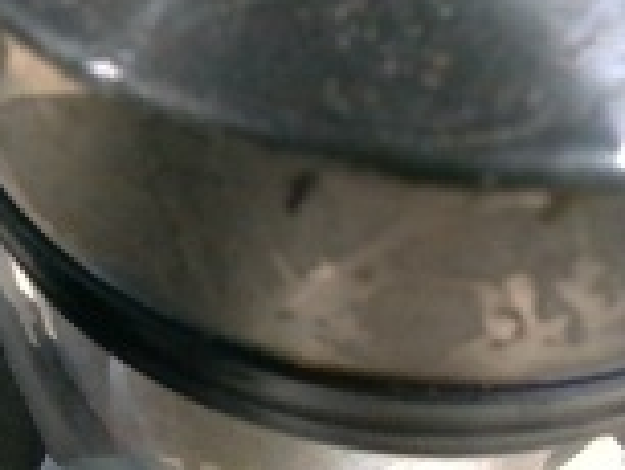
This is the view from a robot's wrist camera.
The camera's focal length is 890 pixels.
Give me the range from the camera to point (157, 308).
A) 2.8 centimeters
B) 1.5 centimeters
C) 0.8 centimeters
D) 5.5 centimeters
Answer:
D
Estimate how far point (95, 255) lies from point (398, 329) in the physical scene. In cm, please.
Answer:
1.9 centimeters
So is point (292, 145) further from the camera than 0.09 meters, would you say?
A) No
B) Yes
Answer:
A
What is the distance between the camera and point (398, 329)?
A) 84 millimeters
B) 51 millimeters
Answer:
B
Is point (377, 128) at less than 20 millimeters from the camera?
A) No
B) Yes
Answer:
A
